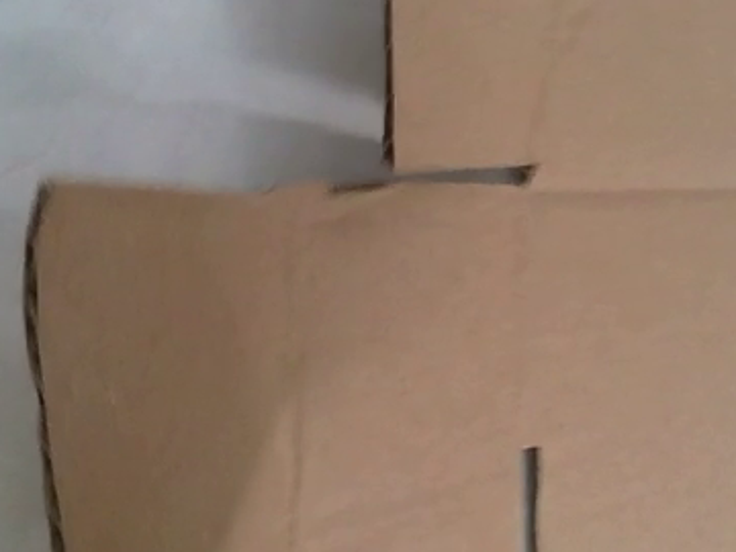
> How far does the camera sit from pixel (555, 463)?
6.5in
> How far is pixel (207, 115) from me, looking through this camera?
5.1in
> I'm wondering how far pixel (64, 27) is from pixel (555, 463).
4.8in
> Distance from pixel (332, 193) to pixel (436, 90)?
1.1in
